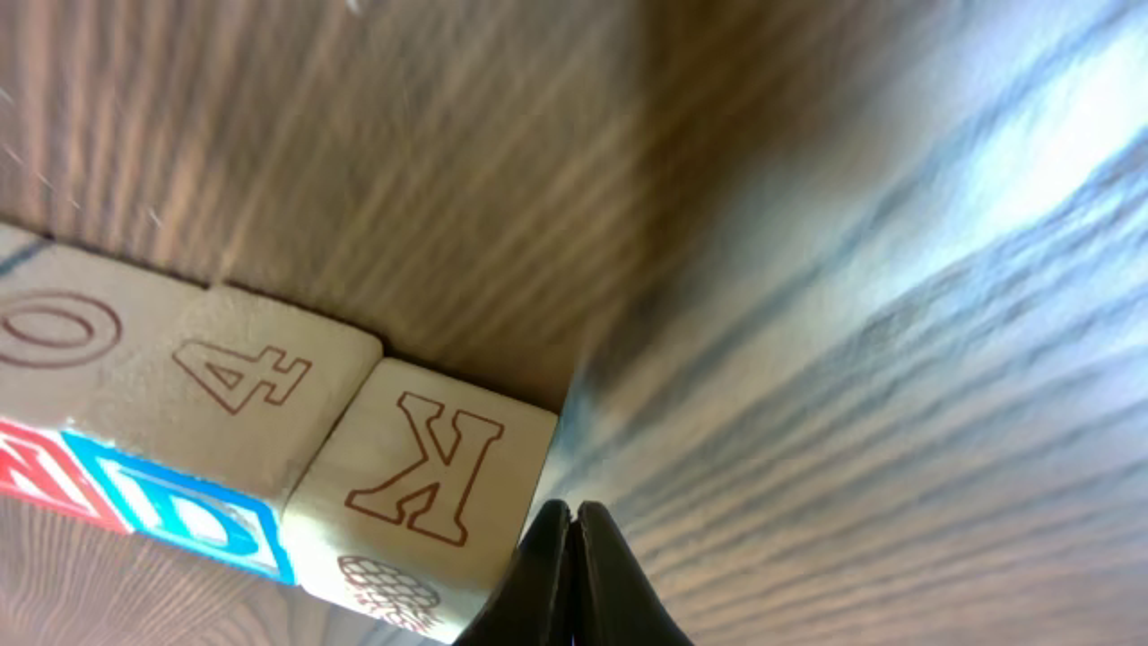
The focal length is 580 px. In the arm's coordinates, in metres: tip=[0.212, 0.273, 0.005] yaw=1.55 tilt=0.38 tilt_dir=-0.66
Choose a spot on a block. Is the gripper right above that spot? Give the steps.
Block: at (198, 433)
Where the gripper would land: (585, 464)
Error right in the image ~ -0.052 m
Error up in the image ~ 0.024 m
Image right, in the arm's axes = (cos(yaw), sin(yaw)) = (cos(1.55), sin(1.55)) = (0.021, 1.000)
Image up, in the arm's axes = (-sin(yaw), cos(yaw)) = (-1.000, 0.021)
Move = error right * image right + error up * image up = -0.052 * (0.021, 1.000) + 0.024 * (-1.000, 0.021) = (-0.025, -0.051) m
Goal = tip + move = (0.212, 0.273) + (-0.025, -0.051) = (0.187, 0.222) m
Length of the move = sqrt((-0.025)**2 + (-0.051)**2) = 0.057 m
Lined up (within 0.02 m)? 0.057 >= 0.02, so no
